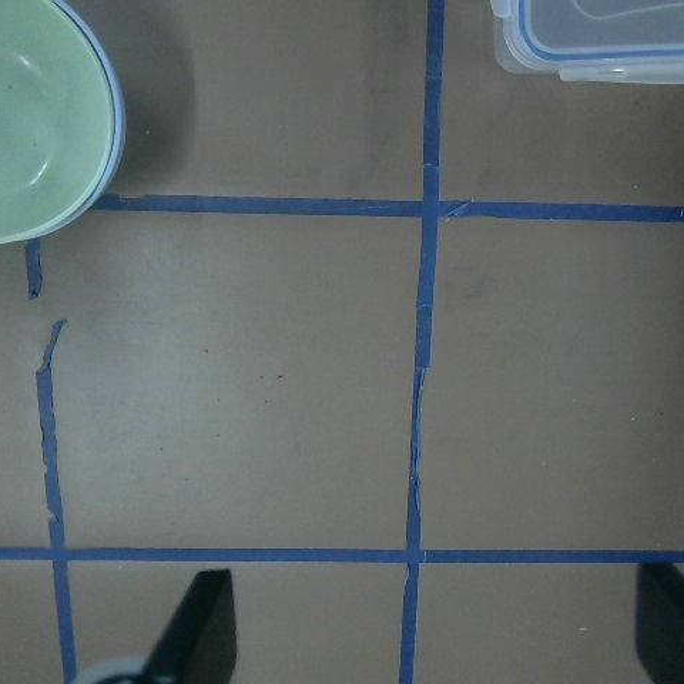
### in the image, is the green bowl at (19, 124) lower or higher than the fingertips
The green bowl at (19, 124) is higher in the image.

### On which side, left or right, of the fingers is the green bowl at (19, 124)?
The answer is left.

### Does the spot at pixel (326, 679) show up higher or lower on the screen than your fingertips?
The spot at pixel (326, 679) is lower in the image.

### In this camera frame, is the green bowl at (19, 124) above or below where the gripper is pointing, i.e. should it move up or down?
Shift up.

